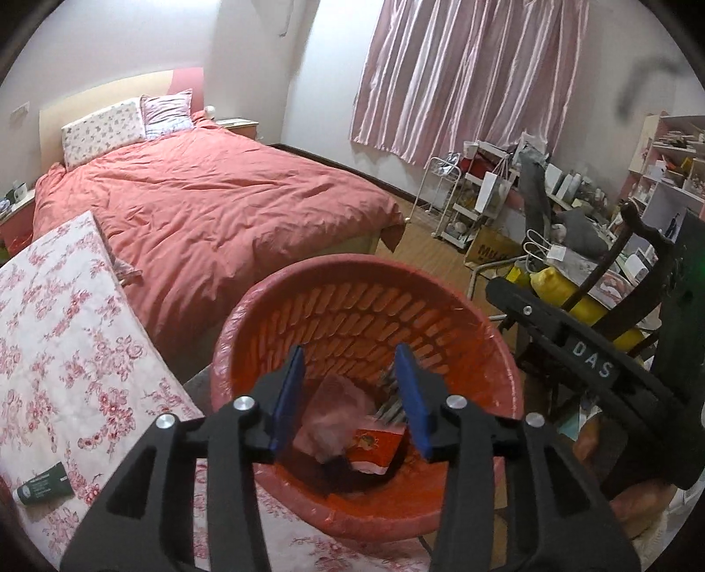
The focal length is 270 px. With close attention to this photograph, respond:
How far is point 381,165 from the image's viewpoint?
2346mm

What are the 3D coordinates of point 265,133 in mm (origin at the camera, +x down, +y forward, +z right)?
(-1691, 2529, -953)

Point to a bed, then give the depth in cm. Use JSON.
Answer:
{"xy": [212, 207], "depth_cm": 77.6}

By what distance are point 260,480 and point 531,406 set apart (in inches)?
49.39

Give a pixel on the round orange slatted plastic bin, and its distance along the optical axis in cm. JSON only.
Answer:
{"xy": [441, 291], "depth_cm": 29.5}

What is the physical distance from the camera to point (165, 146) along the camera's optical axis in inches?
48.13

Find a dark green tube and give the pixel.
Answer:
(42, 489)

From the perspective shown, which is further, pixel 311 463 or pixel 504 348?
pixel 311 463

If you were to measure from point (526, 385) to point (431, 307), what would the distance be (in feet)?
3.666

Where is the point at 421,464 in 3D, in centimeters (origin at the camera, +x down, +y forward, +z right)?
(20.7, 26.0, 8.2)

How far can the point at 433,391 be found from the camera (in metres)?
0.085

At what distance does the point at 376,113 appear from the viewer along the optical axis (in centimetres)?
203.8

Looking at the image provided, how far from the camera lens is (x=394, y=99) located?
6.179ft

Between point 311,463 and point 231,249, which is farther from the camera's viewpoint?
point 231,249

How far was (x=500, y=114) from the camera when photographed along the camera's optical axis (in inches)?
58.19

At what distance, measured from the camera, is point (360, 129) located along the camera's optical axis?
2.210 m

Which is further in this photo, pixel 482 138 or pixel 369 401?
pixel 482 138

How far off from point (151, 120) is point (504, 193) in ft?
8.192

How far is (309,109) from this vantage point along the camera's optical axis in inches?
94.42

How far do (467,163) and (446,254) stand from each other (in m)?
0.646
